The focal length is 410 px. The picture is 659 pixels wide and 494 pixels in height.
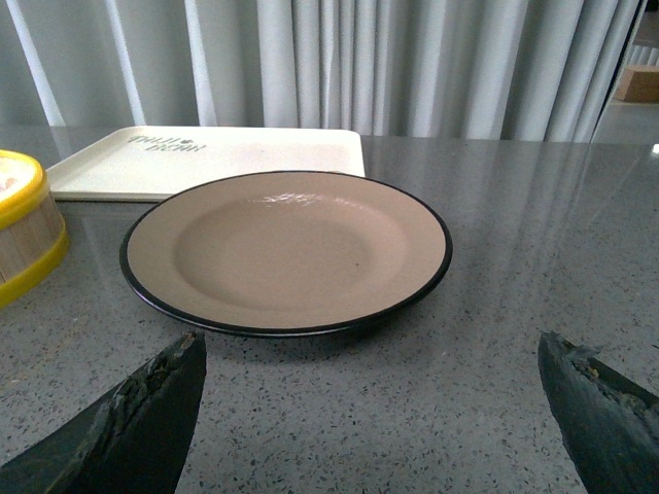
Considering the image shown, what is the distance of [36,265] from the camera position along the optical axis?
0.310m

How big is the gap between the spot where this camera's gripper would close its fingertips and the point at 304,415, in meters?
0.131

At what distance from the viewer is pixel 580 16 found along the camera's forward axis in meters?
0.578

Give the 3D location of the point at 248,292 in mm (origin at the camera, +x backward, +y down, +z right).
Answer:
(-277, 28, -55)

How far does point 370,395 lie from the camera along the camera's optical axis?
0.735 feet

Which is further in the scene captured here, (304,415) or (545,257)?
(545,257)

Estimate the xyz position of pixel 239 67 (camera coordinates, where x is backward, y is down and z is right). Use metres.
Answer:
(-0.673, -0.305, -0.149)

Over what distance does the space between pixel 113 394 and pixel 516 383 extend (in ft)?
0.725

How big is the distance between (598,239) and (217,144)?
1.684 feet

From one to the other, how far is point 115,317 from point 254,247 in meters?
0.110

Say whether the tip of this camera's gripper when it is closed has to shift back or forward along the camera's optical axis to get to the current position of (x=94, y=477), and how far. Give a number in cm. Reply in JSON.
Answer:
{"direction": "back", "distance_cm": 3.8}

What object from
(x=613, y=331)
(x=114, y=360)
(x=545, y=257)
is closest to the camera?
(x=114, y=360)

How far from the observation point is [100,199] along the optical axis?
440mm

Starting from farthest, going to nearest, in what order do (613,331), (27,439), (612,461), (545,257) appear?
(545,257), (613,331), (27,439), (612,461)

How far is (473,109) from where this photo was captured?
2.229 feet

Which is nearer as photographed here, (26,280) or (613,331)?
(613,331)

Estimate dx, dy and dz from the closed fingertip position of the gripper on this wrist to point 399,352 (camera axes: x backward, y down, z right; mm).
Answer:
(-153, 40, 35)

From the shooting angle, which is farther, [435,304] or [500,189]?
[500,189]

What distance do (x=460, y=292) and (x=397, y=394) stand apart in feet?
0.376

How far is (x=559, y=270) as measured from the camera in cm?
33.9

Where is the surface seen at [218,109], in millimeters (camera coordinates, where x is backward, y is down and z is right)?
(-687, -240, -187)

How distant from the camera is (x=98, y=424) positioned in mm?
68

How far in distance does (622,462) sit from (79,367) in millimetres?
263

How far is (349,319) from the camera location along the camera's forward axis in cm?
21.2

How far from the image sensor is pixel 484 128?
682 millimetres

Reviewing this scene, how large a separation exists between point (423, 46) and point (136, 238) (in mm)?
546

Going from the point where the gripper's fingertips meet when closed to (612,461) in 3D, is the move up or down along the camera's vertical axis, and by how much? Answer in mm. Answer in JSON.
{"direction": "down", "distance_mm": 17}
